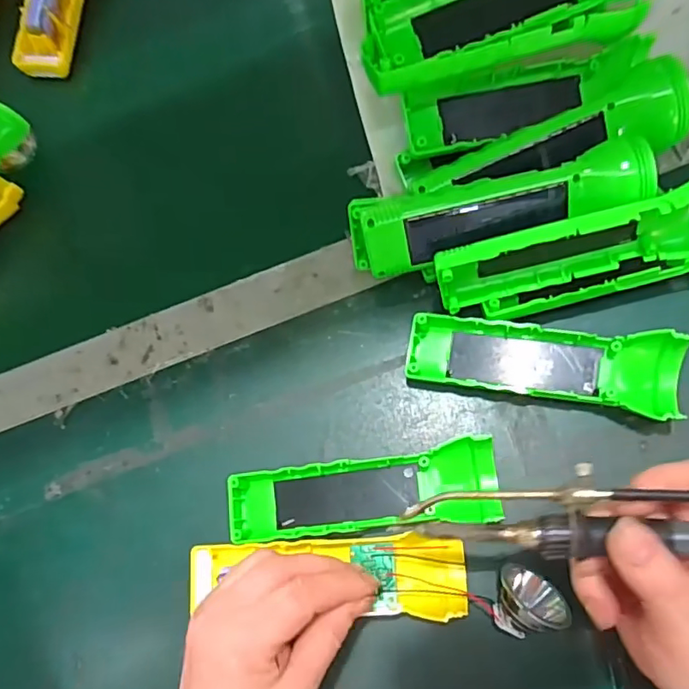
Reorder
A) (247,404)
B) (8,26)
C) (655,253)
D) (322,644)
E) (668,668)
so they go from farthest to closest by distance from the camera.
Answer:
(8,26), (247,404), (655,253), (322,644), (668,668)

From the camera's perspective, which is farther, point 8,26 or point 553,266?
point 8,26

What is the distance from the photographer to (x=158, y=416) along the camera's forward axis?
1.233ft

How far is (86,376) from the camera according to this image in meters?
0.395

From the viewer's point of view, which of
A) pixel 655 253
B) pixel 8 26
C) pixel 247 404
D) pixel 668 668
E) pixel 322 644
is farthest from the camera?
pixel 8 26

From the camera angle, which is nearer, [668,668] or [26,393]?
[668,668]

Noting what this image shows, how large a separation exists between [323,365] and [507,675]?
222mm

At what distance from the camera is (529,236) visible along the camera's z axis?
311 mm

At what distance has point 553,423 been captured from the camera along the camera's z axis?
33.4cm

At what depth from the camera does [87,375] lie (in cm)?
39.5

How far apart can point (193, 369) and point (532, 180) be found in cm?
24.5

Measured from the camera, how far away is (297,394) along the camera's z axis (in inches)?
14.42

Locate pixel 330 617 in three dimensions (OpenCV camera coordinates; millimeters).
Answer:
(-7, 137, 260)

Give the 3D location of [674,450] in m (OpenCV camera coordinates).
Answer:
(0.201, 0.065, 0.317)

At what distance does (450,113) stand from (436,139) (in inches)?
0.85

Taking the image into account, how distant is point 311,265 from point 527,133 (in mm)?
160

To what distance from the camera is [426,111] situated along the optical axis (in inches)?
14.58

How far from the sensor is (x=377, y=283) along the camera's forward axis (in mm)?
382

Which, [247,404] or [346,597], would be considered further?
[247,404]

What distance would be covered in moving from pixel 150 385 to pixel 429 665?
25.6cm

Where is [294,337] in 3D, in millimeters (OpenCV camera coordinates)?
(-33, -2, 380)

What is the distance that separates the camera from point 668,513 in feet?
0.771

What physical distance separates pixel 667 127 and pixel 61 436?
1.394 ft
